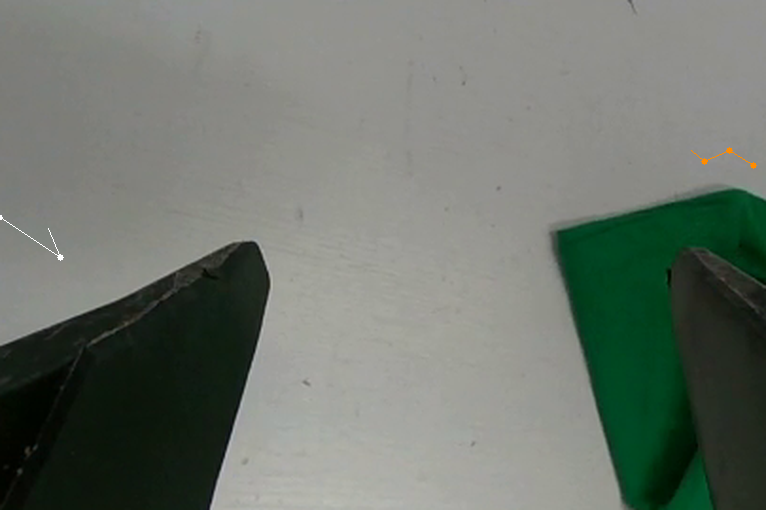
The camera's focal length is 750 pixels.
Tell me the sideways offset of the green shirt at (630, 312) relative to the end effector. 87 millimeters right
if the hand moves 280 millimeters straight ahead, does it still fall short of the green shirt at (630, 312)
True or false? false
